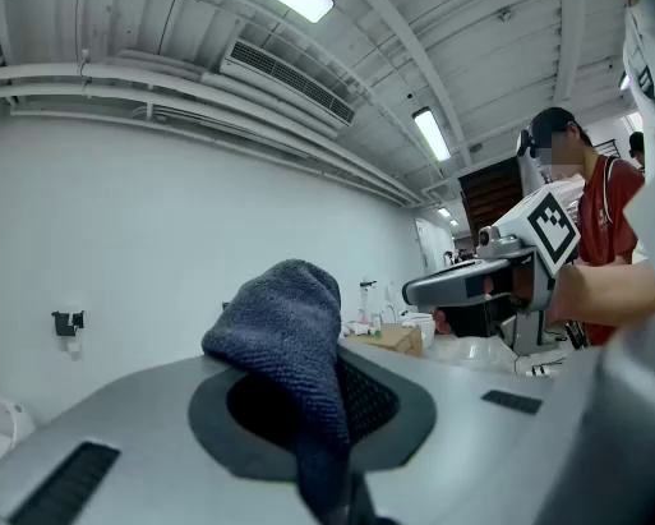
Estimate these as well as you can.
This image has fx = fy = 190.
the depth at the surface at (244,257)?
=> 1.46 meters
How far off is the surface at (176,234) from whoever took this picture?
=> 1.10 meters
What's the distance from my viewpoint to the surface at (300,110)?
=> 1.36 meters
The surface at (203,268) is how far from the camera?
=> 1.21 meters
